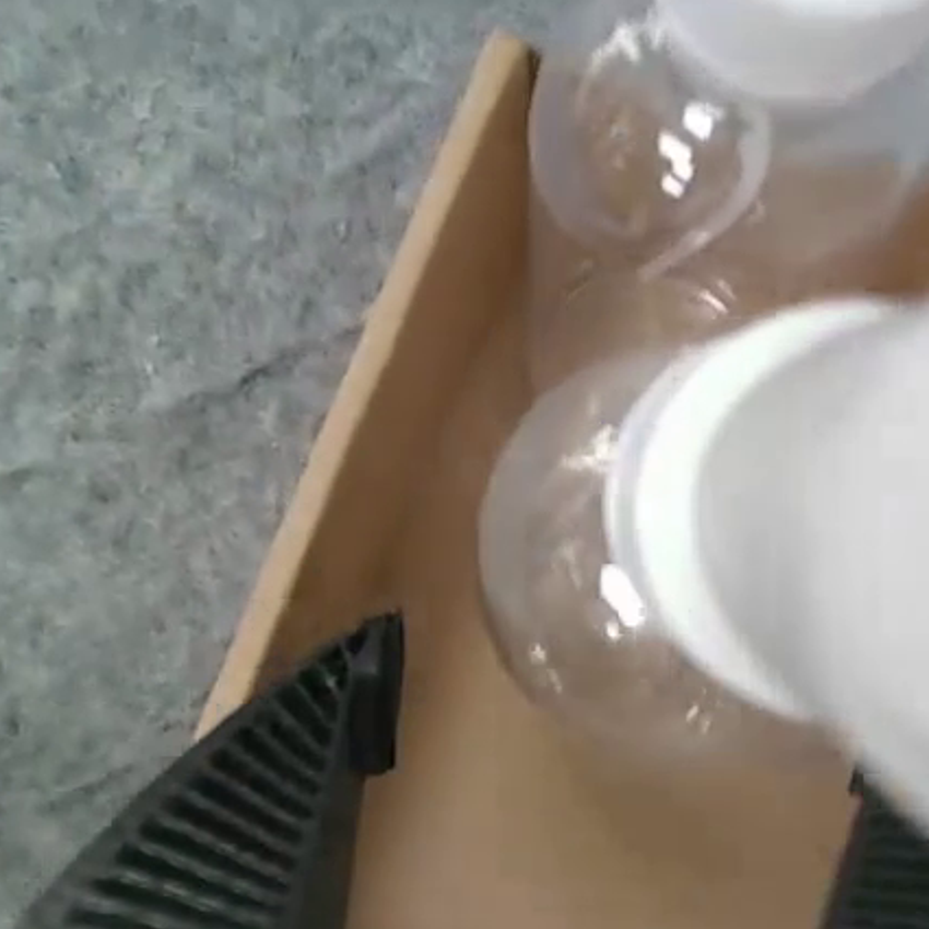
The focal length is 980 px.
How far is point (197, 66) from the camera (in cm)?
20.3
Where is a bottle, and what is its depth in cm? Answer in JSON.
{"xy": [737, 123], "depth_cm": 9.0}
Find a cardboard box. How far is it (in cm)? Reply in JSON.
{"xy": [527, 886], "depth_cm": 16.3}
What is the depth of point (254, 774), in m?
0.097
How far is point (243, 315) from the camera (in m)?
0.189
